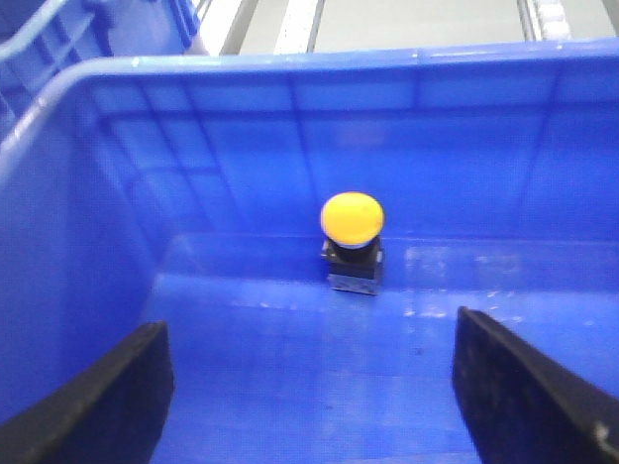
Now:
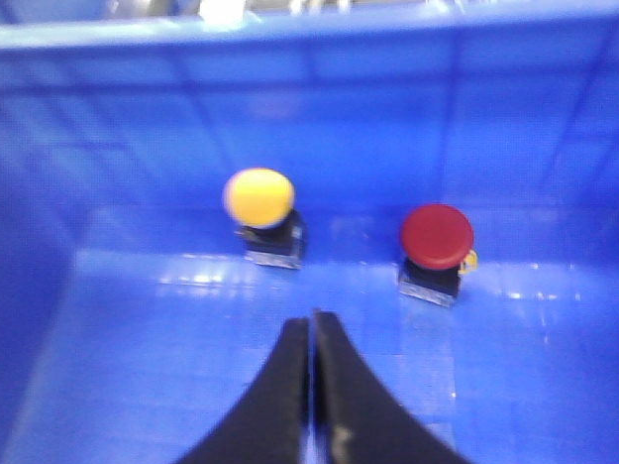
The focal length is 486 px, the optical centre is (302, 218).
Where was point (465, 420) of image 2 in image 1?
hidden
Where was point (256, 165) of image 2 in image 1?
[344, 190]
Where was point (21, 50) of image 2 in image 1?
[149, 76]
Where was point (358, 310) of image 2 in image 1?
[439, 337]
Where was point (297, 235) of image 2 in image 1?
[379, 260]
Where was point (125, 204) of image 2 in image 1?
[202, 232]
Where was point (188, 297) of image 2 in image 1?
[266, 321]
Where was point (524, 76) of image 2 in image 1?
[616, 108]
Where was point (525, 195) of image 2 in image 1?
[601, 229]
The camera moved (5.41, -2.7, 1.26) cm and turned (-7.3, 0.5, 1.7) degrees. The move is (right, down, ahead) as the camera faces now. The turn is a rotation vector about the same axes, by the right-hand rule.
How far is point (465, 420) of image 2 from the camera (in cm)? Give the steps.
In image 1: hidden, so can't triangulate
Depth by eye ≈ 28.5 cm
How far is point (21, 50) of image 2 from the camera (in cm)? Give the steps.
In image 1: (149, 76)
Lens distortion: small
Corrected for the turn = (149, 76) rotated by (7.3, -0.5, -1.7) degrees = (132, 10)
Parallax in x = 132 − 21 = 111 px
Pixels from centre = 132 − 302 = -170 px
Depth = (focal length × move right − pixels from centre × move ahead) ÷ parallax = (486 × 5.41 − (-170) × 1.26) ÷ 111 = (2629.26 − (-214.2)) ÷ 111 = 2843.46 ÷ 111 = 25.6 cm
